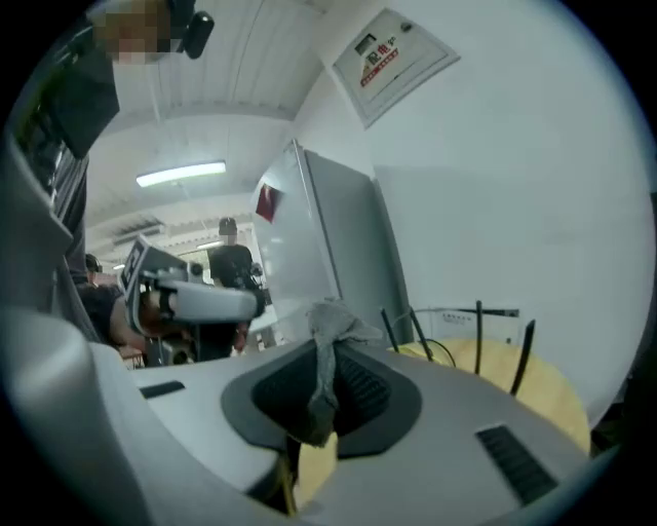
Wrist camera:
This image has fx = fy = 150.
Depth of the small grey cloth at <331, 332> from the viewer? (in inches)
3.9 inches.
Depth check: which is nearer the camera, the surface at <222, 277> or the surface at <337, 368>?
The surface at <337, 368>.
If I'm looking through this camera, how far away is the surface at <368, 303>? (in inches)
24.7 inches.
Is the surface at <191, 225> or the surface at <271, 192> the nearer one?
The surface at <271, 192>.
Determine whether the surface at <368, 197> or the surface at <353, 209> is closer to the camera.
The surface at <353, 209>.
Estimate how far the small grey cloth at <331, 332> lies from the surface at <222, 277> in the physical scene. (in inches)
68.0 inches.
